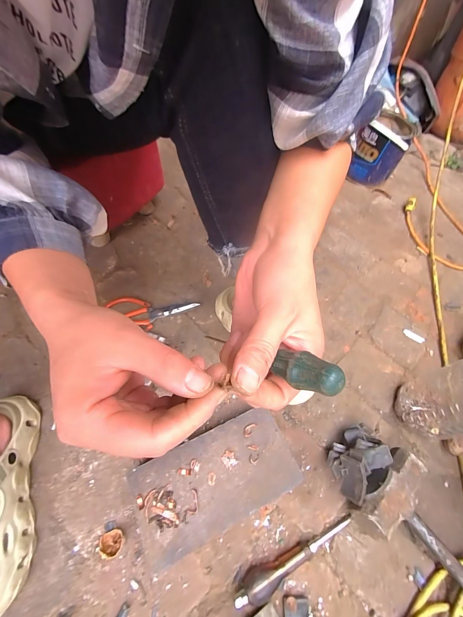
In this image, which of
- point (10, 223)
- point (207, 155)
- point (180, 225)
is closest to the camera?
point (10, 223)

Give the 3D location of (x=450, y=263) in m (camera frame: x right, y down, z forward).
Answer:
(0.575, -0.118, 0.698)

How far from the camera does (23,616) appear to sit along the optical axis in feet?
1.036

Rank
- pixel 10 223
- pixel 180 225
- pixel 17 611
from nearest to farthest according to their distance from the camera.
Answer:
1. pixel 10 223
2. pixel 17 611
3. pixel 180 225

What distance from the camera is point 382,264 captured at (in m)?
0.681

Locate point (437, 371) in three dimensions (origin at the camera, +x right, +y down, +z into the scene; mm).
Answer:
(411, 126, 531)

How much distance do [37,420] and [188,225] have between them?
1.695ft

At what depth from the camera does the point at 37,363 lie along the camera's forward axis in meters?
0.475

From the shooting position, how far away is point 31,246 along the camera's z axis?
0.716ft

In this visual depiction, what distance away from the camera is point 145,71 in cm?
19.0

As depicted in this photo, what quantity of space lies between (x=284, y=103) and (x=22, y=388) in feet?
1.827

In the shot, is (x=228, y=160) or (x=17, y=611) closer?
(x=228, y=160)

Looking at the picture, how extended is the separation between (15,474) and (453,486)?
0.659 metres

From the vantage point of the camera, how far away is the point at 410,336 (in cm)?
57.2

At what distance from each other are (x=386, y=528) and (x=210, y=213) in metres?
0.470

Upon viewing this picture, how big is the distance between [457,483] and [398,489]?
0.452 feet

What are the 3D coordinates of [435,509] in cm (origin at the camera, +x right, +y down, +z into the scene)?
(32.2, 31.7, 41.9)

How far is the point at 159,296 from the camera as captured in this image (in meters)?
0.580

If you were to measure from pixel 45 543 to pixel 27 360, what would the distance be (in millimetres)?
281

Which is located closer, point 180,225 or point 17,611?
point 17,611

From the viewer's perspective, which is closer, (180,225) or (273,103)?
(273,103)

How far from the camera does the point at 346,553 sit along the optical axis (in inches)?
14.73

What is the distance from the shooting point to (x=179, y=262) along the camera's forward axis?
0.629m
